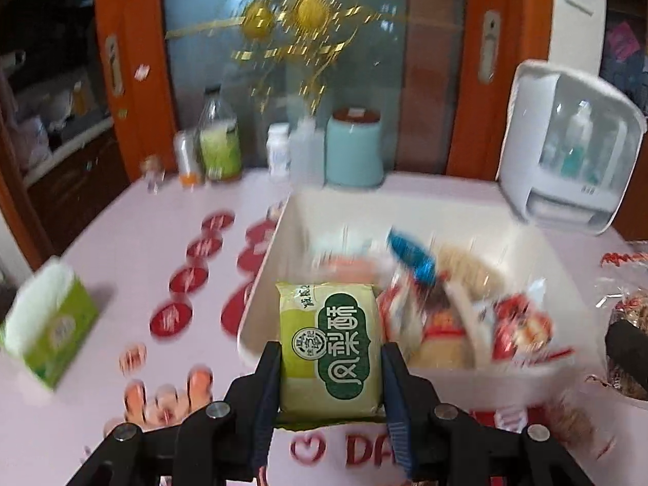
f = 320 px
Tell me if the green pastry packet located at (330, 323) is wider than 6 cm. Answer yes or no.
no
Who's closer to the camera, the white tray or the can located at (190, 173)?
white tray
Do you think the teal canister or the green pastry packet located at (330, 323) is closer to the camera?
green pastry packet
